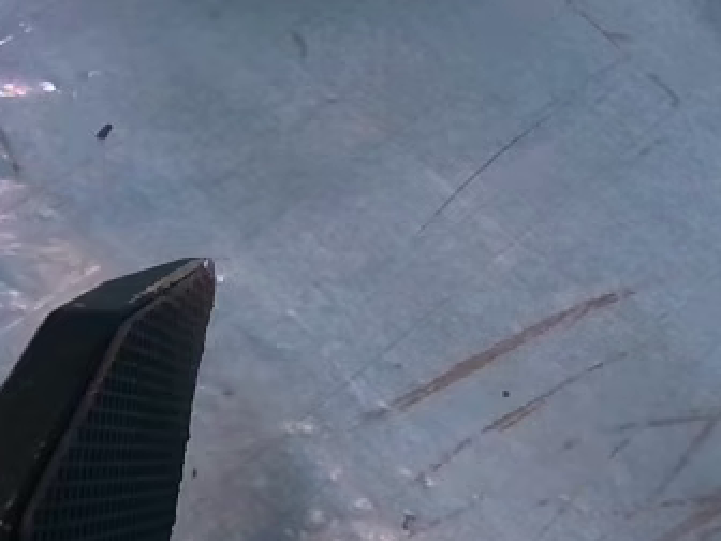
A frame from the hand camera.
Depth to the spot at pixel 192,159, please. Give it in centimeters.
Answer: 16.4 cm
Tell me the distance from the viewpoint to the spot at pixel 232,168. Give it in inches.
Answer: 6.3 in
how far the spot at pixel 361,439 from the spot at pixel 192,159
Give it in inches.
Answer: 2.6 in
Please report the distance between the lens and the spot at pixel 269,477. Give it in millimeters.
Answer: 128 mm
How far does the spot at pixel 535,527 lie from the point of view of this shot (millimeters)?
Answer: 121 mm
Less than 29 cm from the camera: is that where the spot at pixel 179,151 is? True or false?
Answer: True
